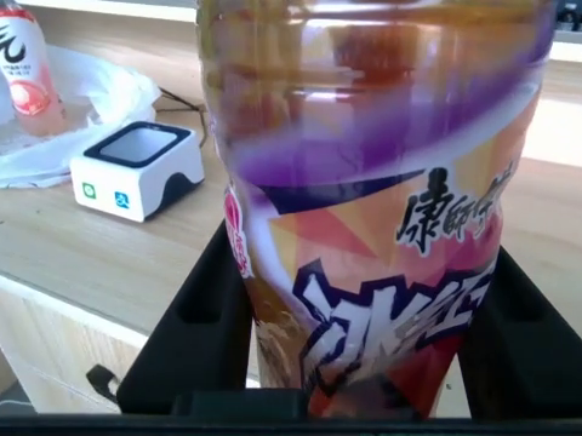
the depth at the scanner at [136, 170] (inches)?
15 in
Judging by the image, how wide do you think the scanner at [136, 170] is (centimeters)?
14 cm
